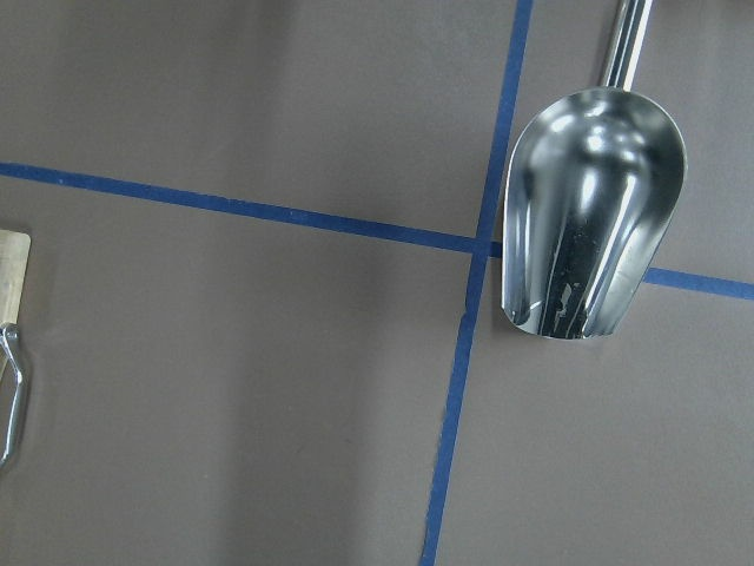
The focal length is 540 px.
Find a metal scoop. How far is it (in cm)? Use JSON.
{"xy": [589, 211], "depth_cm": 31.9}
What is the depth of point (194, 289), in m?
0.364
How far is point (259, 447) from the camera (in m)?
0.358
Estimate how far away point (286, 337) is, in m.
0.359
